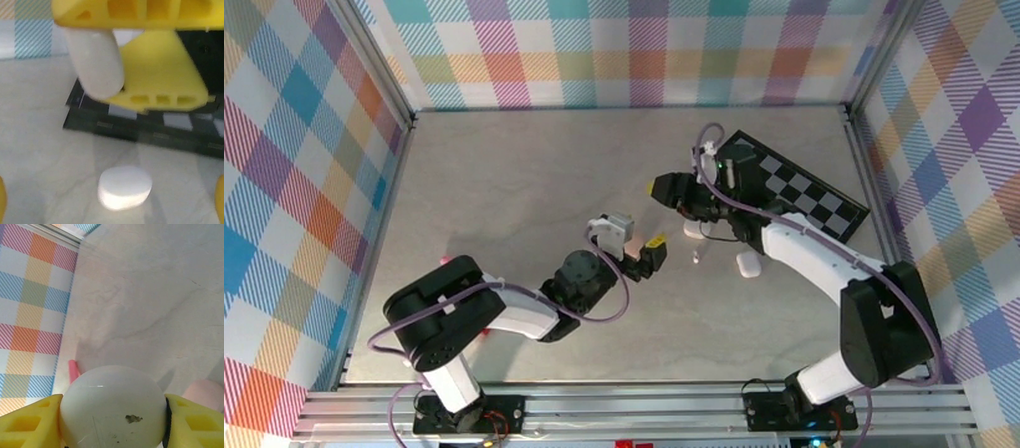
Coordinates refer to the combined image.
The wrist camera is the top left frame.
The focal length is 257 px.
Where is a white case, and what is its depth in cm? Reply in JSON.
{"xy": [93, 63], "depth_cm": 10.3}
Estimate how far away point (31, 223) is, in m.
0.236
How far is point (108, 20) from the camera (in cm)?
9.1
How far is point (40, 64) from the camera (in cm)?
54.0
